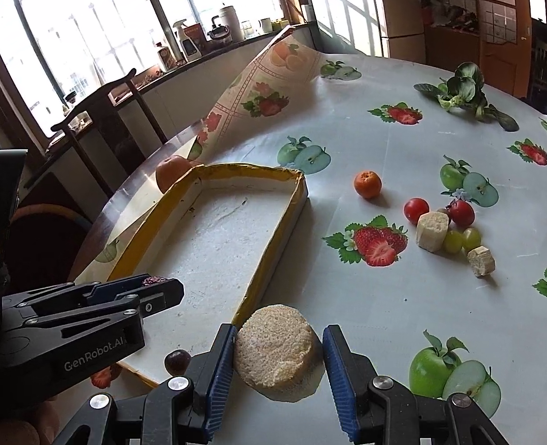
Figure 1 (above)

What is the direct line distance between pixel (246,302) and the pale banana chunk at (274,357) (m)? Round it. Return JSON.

{"answer_m": 0.14}

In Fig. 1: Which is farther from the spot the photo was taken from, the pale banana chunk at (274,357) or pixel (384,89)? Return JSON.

{"answer": "pixel (384,89)"}

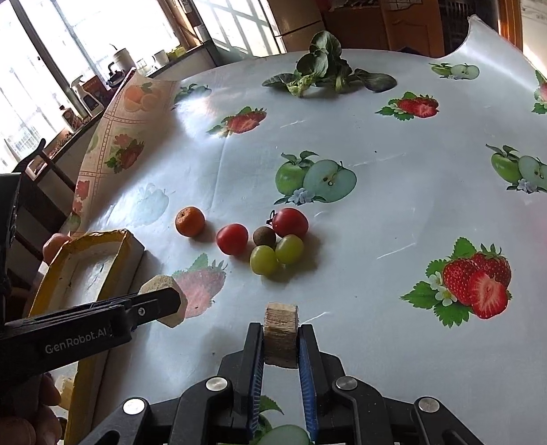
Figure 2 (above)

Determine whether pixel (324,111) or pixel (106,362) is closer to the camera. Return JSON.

{"answer": "pixel (106,362)"}

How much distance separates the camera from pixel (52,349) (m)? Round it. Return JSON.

{"answer_m": 0.08}

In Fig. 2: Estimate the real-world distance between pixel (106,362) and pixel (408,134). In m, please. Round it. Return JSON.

{"answer_m": 0.44}

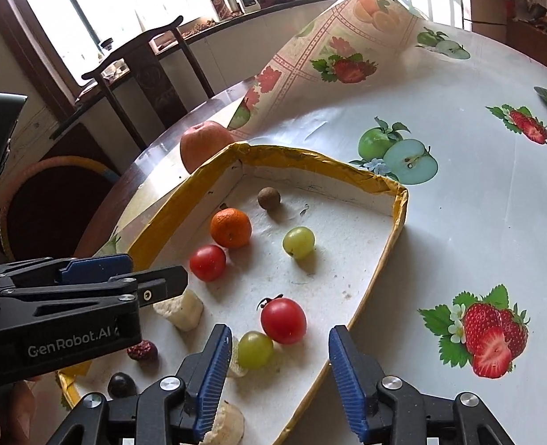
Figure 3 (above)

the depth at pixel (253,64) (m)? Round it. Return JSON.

{"answer_m": 1.16}

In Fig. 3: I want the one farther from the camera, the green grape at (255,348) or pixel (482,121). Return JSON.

{"answer": "pixel (482,121)"}

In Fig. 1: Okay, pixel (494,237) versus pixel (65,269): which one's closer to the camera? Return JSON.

{"answer": "pixel (494,237)"}

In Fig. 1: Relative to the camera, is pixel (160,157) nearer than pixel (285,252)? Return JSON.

{"answer": false}

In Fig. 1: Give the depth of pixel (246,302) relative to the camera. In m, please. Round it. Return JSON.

{"answer_m": 0.24}

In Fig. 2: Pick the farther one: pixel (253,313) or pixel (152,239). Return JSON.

{"answer": "pixel (152,239)"}

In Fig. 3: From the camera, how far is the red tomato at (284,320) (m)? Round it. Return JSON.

{"answer_m": 0.17}

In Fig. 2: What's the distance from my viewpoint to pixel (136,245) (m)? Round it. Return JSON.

{"answer_m": 0.32}

